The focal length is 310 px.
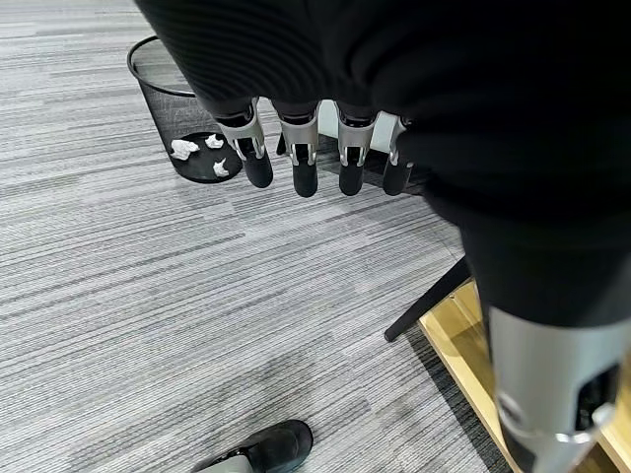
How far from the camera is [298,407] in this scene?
1.807 ft

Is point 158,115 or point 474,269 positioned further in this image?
point 158,115

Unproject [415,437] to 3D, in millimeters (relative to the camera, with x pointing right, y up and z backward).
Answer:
(172, -337, -570)

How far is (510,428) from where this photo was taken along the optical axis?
8.4cm

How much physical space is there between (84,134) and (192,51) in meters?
0.911

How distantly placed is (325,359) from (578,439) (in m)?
0.556

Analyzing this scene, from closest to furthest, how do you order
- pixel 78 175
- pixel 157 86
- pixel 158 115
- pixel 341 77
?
pixel 341 77, pixel 157 86, pixel 158 115, pixel 78 175

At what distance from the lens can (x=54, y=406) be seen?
47.7cm

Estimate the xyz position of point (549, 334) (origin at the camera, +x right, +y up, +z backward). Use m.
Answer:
(0.047, -0.017, -0.064)

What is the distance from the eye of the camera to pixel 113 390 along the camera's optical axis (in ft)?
1.655

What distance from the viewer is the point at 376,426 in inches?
22.20

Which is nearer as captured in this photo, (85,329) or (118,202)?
(85,329)

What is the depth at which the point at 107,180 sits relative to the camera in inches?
27.51

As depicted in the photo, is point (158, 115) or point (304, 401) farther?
point (158, 115)

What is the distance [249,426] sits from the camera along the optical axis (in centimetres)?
51.9

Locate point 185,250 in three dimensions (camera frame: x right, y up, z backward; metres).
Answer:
(-0.289, 0.008, -0.652)

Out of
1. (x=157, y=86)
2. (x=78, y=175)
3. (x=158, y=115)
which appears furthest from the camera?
(x=78, y=175)

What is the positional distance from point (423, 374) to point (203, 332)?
44.3 cm

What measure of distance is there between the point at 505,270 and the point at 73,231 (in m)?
0.777

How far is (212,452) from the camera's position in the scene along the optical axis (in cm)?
49.0

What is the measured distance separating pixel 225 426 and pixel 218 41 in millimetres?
572

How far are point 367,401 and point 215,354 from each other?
0.296m

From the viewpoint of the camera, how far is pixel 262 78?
0.075 meters
